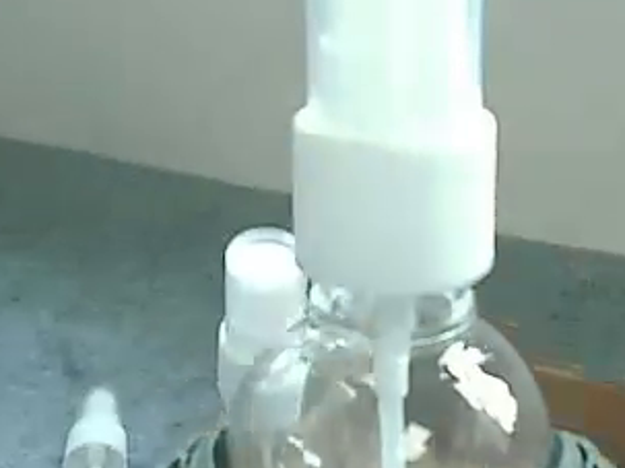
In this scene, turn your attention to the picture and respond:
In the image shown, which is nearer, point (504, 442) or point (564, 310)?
point (504, 442)

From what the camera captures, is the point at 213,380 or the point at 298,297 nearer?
the point at 298,297

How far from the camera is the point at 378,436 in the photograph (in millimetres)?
107

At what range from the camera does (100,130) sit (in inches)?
24.12

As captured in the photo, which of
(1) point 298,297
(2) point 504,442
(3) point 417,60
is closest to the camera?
(3) point 417,60

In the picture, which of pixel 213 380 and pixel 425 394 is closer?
pixel 425 394

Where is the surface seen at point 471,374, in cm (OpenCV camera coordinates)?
(1.9, 1.7, 10.8)

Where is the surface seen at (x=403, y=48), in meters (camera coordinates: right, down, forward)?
(0.009, -0.018, 0.090)

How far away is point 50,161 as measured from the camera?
616 millimetres

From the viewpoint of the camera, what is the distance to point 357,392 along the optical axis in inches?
4.19

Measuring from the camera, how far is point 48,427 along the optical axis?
0.384m

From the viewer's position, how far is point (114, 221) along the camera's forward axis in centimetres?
54.0

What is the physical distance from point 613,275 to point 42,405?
280 mm

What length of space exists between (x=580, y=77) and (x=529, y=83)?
0.027 meters

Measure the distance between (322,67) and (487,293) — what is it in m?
0.375

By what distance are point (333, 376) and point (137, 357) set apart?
32.9 centimetres

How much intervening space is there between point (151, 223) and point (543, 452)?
437 millimetres

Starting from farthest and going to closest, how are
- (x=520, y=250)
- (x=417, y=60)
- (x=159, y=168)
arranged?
(x=159, y=168) > (x=520, y=250) > (x=417, y=60)

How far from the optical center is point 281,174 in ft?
1.844

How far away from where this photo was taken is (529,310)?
1.454ft

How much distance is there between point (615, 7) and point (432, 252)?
379mm

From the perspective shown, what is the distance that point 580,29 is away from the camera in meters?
0.447

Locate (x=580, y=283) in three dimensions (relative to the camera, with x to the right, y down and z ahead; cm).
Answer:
(13.6, 2.5, 46.2)
